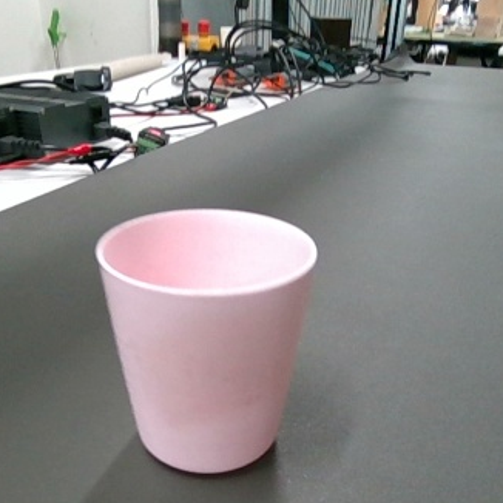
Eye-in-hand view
The estimated length of the small light-pink plastic cup is 102 mm.
In reality, the small light-pink plastic cup is 62 mm wide.
The estimated depth of the small light-pink plastic cup from the camera is 195 mm.
